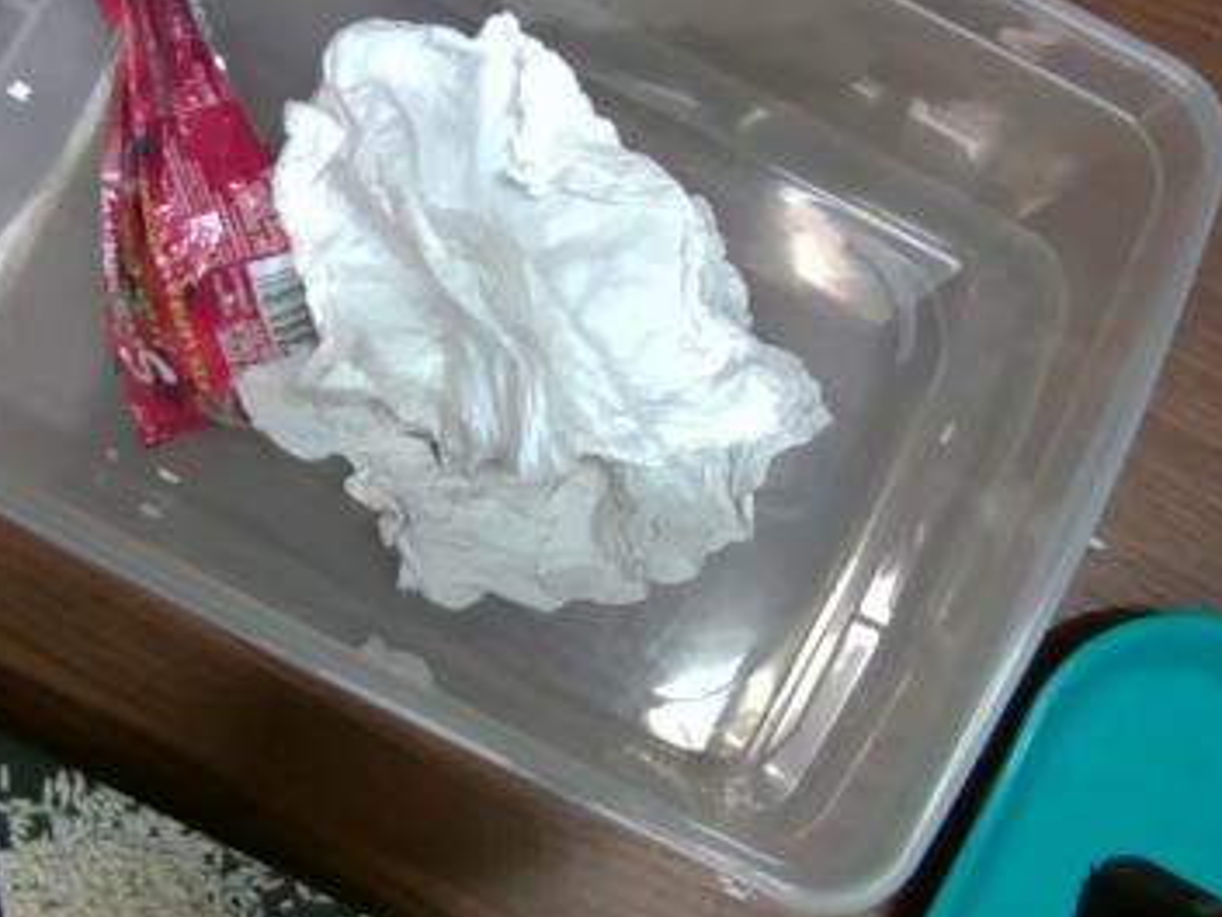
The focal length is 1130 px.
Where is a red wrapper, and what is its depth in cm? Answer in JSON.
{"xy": [199, 269], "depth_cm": 29.9}
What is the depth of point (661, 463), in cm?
29.6
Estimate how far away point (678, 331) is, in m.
0.300
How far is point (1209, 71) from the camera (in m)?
0.339
